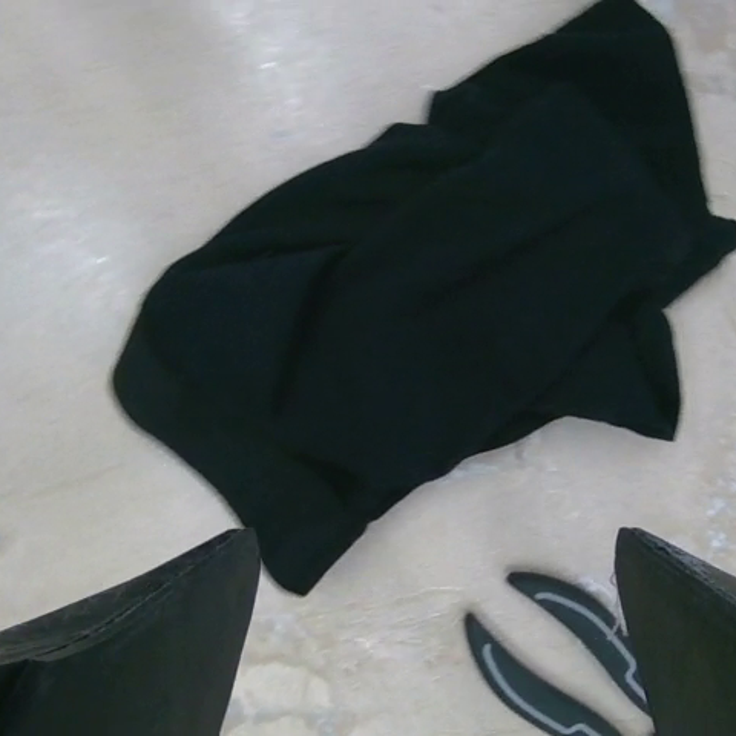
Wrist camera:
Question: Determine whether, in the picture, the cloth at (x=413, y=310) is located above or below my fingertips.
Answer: Above

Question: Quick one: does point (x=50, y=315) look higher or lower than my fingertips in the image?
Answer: Higher

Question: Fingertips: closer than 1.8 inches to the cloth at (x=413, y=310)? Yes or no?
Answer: No

